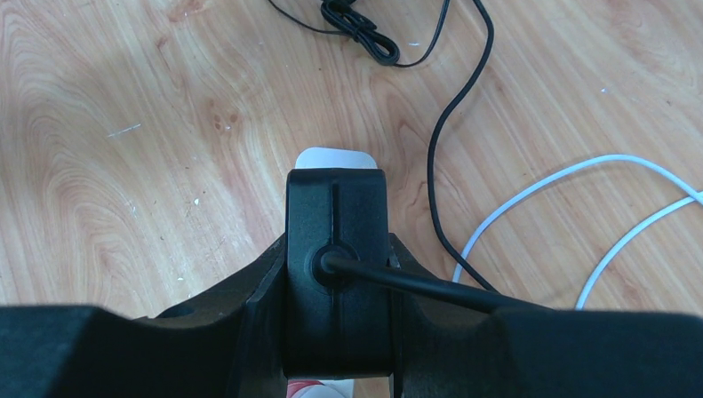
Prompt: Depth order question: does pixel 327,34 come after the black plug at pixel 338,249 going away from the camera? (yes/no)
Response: yes

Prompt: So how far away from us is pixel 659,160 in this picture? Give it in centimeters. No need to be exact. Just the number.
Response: 23

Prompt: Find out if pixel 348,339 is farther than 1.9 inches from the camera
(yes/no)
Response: yes

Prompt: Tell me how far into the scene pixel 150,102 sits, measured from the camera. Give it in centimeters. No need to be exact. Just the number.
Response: 25

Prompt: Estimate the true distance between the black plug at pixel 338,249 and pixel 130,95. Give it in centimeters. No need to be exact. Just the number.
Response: 22

